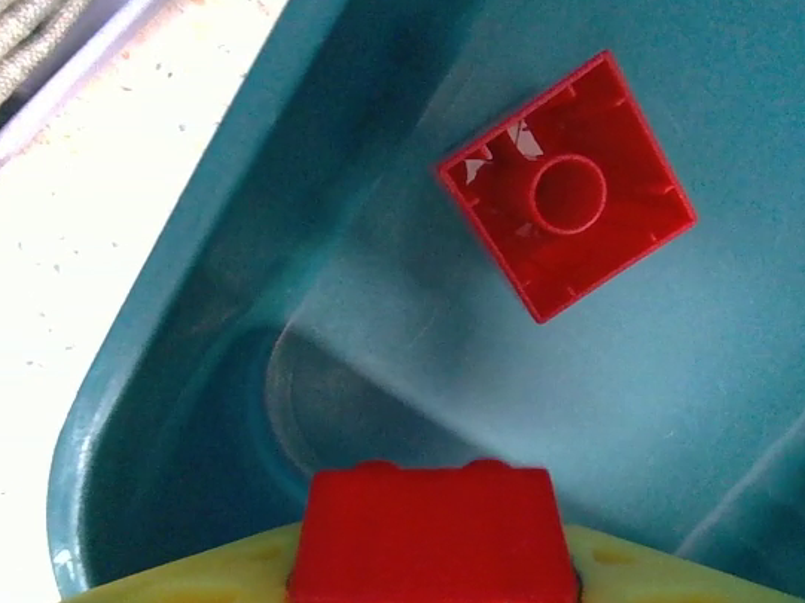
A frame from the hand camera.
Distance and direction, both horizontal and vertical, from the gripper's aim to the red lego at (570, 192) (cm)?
Right 2.3 cm, up 5.0 cm.
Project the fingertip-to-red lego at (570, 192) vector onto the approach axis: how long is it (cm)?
3.6 cm.
